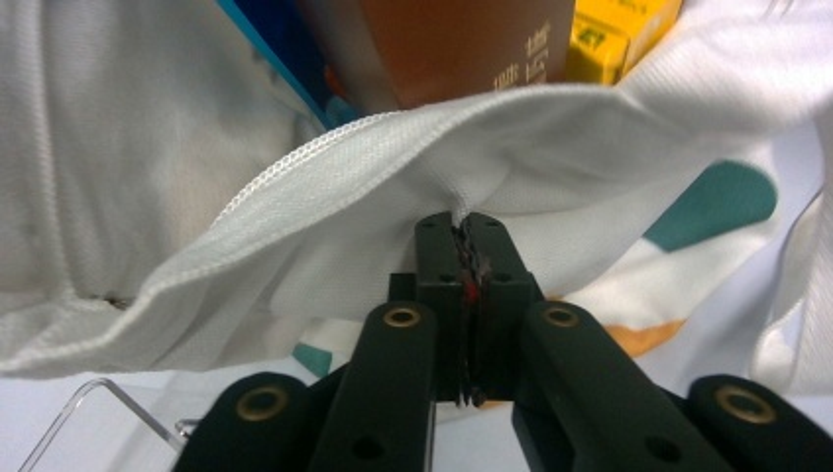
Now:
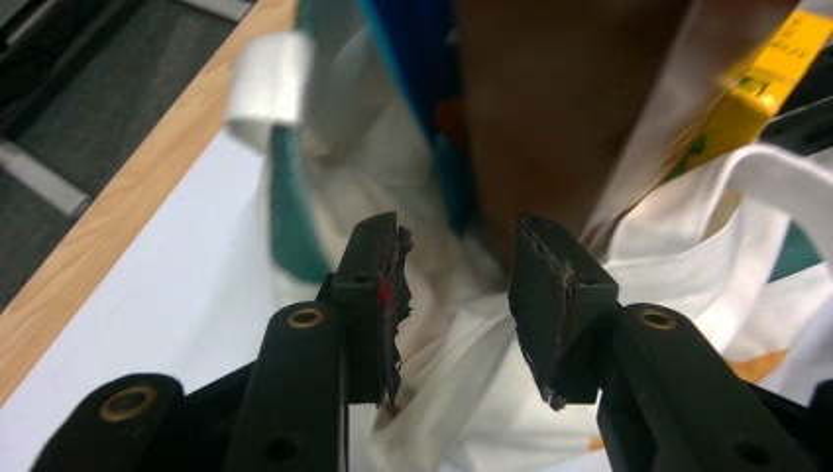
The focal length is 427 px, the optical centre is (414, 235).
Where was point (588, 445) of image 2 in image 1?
hidden
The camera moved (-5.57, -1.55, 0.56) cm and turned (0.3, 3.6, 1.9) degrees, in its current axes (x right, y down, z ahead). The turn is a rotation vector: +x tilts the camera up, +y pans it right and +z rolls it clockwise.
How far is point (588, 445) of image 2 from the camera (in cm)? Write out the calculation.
Same point in image 1: hidden, so can't triangulate
Estimated depth ≈ 17.1 cm
